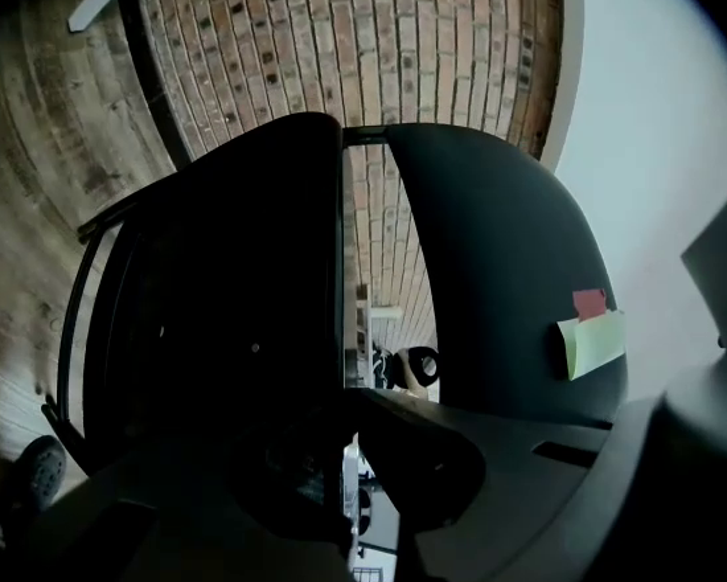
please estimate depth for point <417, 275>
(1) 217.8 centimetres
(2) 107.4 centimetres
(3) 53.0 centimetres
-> 2
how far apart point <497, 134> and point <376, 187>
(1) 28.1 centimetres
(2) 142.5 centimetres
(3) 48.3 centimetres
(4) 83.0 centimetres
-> 3
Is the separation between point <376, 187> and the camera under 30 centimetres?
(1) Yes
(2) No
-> 2
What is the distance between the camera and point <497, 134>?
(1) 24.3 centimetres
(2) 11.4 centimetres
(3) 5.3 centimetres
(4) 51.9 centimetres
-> 4
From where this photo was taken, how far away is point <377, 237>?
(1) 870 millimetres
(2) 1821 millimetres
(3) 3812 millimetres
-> 1
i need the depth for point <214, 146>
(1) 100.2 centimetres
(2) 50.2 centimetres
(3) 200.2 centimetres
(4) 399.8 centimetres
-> 2
